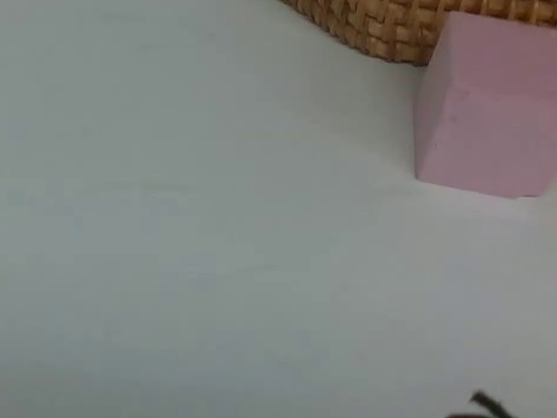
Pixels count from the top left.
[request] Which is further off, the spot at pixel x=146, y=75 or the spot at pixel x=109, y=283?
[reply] For the spot at pixel x=146, y=75 versus the spot at pixel x=109, y=283, the deeper object is the spot at pixel x=146, y=75.
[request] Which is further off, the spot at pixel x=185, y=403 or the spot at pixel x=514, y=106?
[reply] For the spot at pixel x=185, y=403 versus the spot at pixel x=514, y=106, the deeper object is the spot at pixel x=514, y=106.
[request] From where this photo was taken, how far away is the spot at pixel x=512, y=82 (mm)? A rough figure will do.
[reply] From the lens, the spot at pixel x=512, y=82 is about 290mm away.
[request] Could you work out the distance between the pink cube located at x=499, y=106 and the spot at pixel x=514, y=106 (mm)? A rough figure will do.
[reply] In the real scene, the pink cube located at x=499, y=106 and the spot at pixel x=514, y=106 are separated by 4mm, point to point.
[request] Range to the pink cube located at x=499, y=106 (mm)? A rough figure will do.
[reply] The distance between the lens and the pink cube located at x=499, y=106 is 290mm.
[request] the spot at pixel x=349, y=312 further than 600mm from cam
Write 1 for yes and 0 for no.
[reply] 0
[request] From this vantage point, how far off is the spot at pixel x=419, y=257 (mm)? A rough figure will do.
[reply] Relative to the camera, the spot at pixel x=419, y=257 sits at a depth of 297mm.
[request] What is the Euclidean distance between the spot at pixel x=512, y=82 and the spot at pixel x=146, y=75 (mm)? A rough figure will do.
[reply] Measured point to point, the spot at pixel x=512, y=82 and the spot at pixel x=146, y=75 are 107mm apart.
